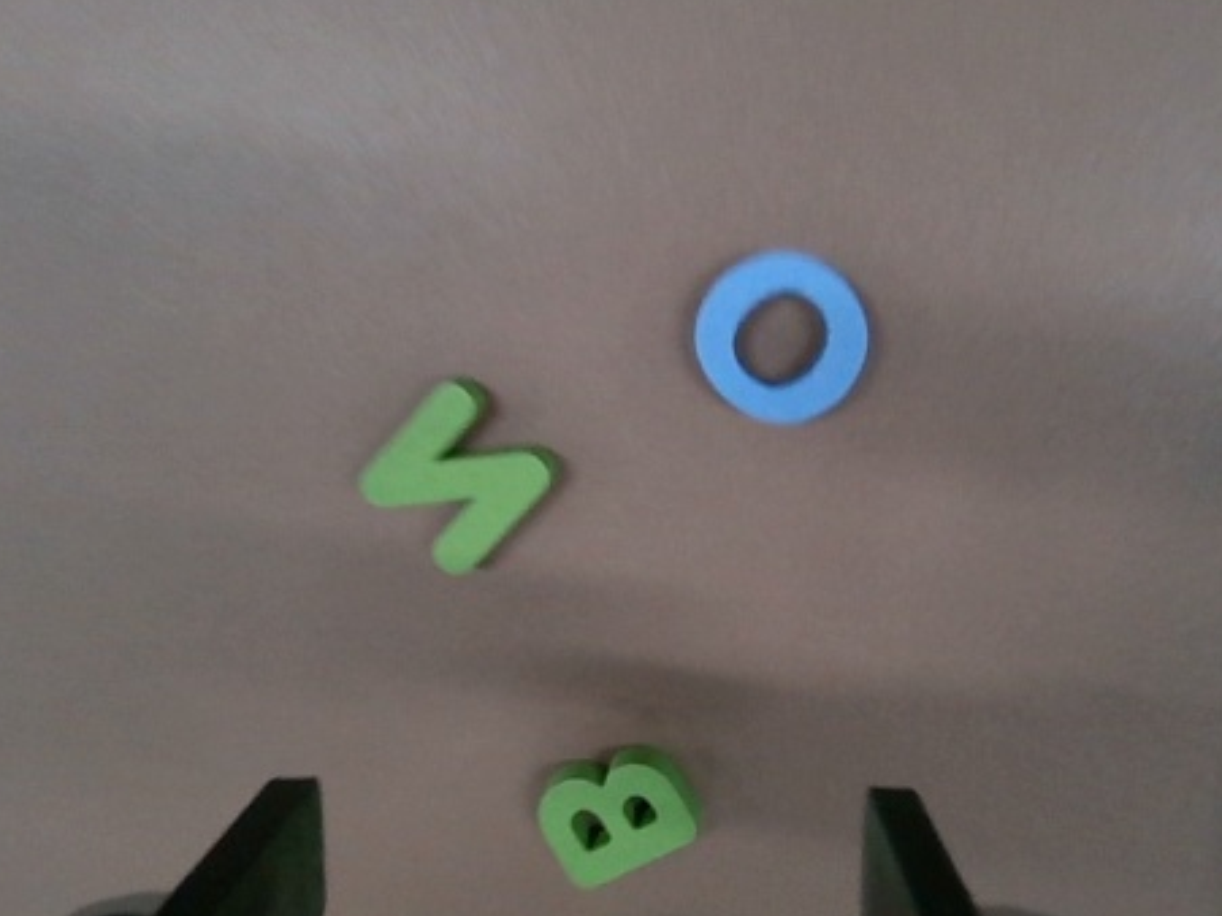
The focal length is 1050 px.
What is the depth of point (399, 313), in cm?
21.7
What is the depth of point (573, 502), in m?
0.221
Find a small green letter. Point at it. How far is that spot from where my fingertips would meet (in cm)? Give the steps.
Where the fingertips would meet: pixel (592, 847), depth ≈ 16.4 cm
Small green letter: pixel (611, 819), depth ≈ 22.5 cm
Ahead = object depth - fingertip depth = 22.5 - 16.4 = 6.1 cm
Right of the fingertips ≈ 0.0 cm
Down from the fingertips ≈ 1.7 cm
Straight-line distance = √(ahead² + right² + down²) = √(6.1² + 0.0² + 1.7²) = 6.3 cm
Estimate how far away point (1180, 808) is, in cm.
22.0
